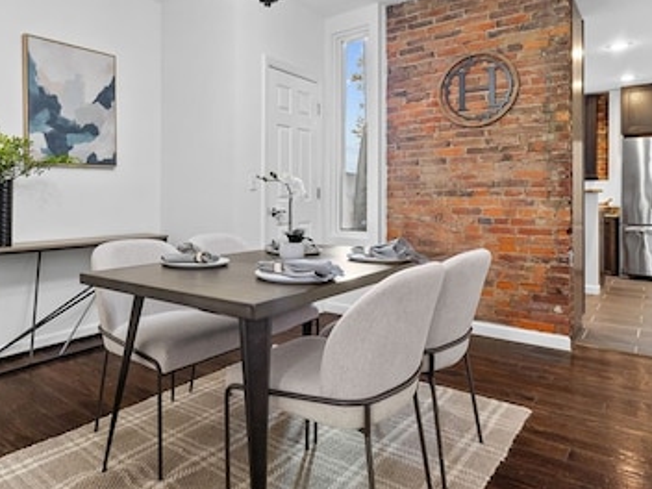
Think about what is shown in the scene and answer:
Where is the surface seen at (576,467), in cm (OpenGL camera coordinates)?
(93, -84, -226)

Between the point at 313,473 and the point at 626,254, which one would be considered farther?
the point at 626,254

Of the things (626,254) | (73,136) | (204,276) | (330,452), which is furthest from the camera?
(626,254)

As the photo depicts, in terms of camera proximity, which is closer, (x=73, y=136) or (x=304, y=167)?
(x=73, y=136)

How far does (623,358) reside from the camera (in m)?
3.75

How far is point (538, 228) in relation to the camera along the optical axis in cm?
400

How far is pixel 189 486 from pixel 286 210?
8.61ft

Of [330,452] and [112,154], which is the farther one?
[112,154]

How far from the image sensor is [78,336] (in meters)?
3.60

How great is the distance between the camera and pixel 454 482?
206cm

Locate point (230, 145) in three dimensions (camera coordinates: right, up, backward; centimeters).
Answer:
(-73, 74, -377)

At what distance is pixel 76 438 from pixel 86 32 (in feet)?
9.07

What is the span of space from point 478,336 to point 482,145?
144 centimetres

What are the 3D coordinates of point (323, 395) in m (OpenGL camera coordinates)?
(-0.02, -0.42, -1.52)

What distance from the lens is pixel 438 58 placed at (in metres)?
4.28

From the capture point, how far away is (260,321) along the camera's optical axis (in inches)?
57.8

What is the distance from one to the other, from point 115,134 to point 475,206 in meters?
2.80

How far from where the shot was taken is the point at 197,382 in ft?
9.45

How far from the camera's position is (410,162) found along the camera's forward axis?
176 inches

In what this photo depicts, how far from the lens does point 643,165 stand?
7.05m

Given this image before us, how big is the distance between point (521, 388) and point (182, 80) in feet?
10.2

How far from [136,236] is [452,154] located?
2566 millimetres

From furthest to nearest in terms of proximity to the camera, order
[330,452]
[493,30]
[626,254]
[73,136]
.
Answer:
[626,254], [493,30], [73,136], [330,452]
